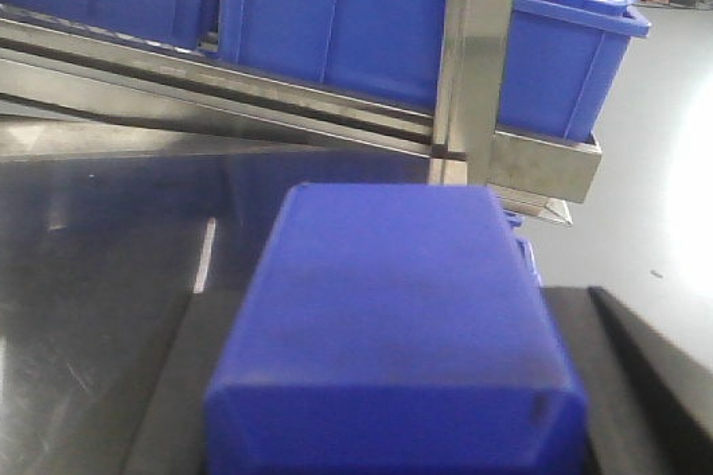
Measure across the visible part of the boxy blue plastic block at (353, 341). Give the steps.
Physical size ≈ 3.9 cm
Opposite edges: (228, 341), (560, 341)
Size in the image = 560 - 228 = 332 px
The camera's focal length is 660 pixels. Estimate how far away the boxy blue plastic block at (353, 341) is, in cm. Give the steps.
Distance from the camera = focal length × physical size / size in the image = 660 × 3.9 / 332 = 7.8 cm
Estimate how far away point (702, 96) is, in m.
3.180
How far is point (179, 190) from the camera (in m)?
0.608
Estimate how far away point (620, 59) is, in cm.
72.5
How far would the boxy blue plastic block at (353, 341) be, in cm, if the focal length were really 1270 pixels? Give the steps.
Distance from the camera = focal length × physical size / size in the image = 1270 × 3.9 / 332 = 14.9 cm
